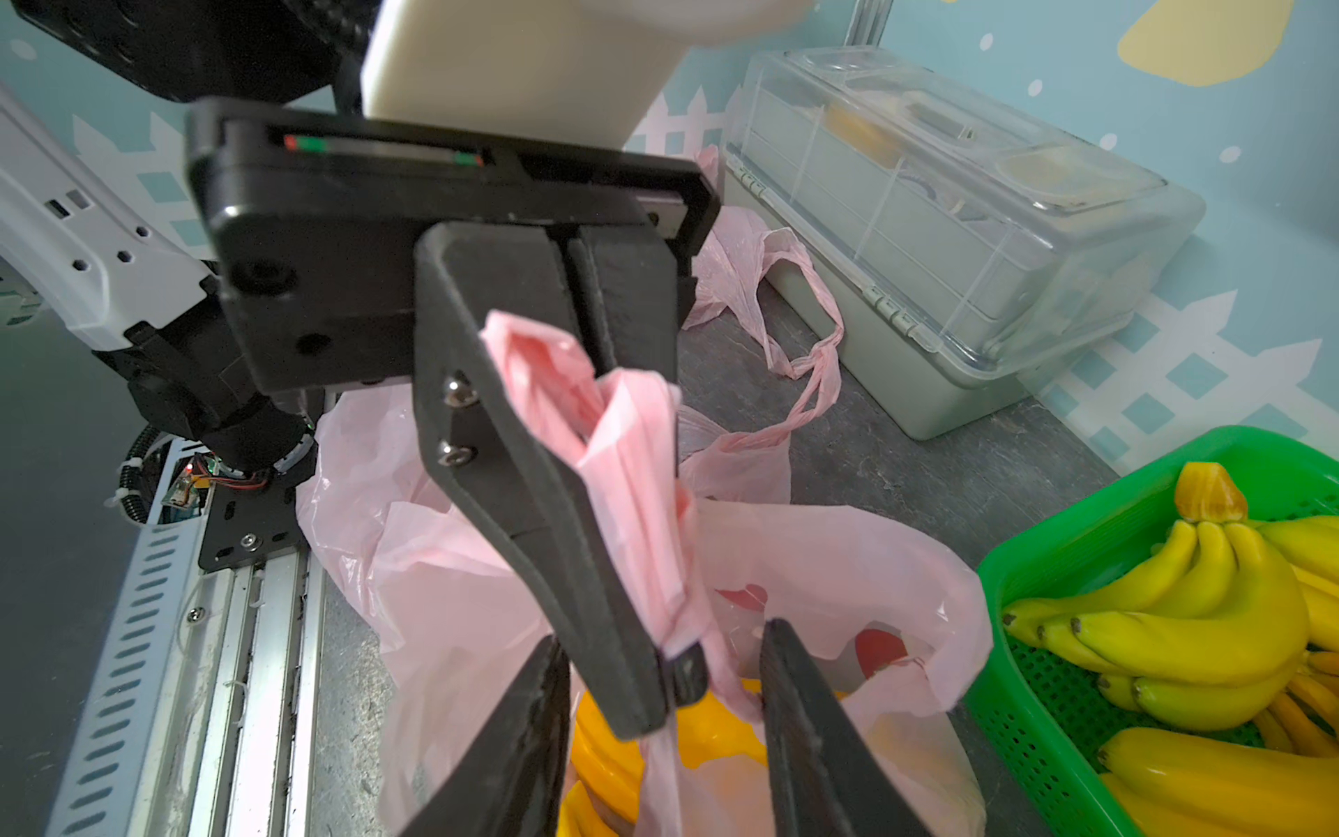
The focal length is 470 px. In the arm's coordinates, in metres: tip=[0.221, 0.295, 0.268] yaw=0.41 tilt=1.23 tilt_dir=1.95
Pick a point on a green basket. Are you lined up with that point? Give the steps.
Green basket: pixel (1039, 707)
Going straight down, the gripper lands at: (661, 672)
Error right in the image ≈ 0.213 m
Error up in the image ≈ 0.037 m (measured in the arm's xy plane; from this camera angle, the point appears below the landing spot)
Image right, in the arm's axes = (cos(yaw), sin(yaw)) = (cos(0.41), sin(0.41)) = (0.917, 0.399)
Image up, in the arm's axes = (-sin(yaw), cos(yaw)) = (-0.399, 0.917)
Move = error right · image right + error up · image up = 0.213 · (0.917, 0.399) + 0.037 · (-0.399, 0.917) = (0.181, 0.119) m
Goal = tip + move = (0.221, 0.295) + (0.181, 0.119) = (0.402, 0.414) m
Distance to move = √(0.181² + 0.119²) = 0.217 m
Lined up (within 0.02 m)? 0.217 ≥ 0.02, so no
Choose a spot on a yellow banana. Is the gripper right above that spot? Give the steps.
Yellow banana: pixel (1215, 792)
Going straight down, the gripper lands at: (661, 672)
Error right in the image ≈ 0.291 m
Error up in the image ≈ 0.008 m (measured in the arm's xy plane; from this camera angle, the point appears below the landing spot)
Image right, in the arm's axes = (cos(yaw), sin(yaw)) = (cos(0.41), sin(0.41)) = (0.917, 0.399)
Image up, in the arm's axes = (-sin(yaw), cos(yaw)) = (-0.399, 0.917)
Move = error right · image right + error up · image up = 0.291 · (0.917, 0.399) + 0.008 · (-0.399, 0.917) = (0.264, 0.123) m
Goal = tip + move = (0.221, 0.295) + (0.264, 0.123) = (0.485, 0.418) m
Distance to move = √(0.264² + 0.123²) = 0.291 m
Lined up (within 0.02 m)? 0.291 ≥ 0.02, so no
